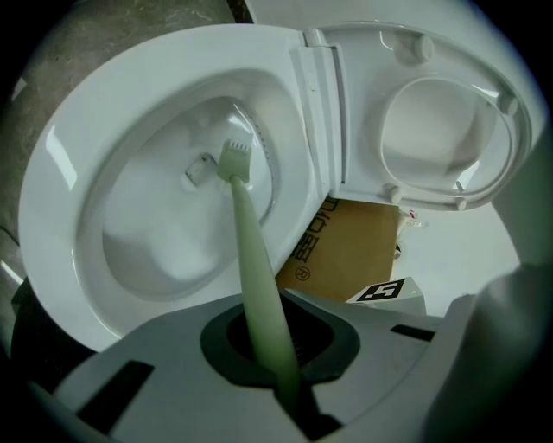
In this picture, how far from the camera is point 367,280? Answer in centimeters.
24.9cm.
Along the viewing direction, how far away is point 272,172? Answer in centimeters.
33.7cm.
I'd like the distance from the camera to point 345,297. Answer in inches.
9.5in.
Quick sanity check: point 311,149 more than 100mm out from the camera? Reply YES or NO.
YES.
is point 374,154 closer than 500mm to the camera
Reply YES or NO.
YES.
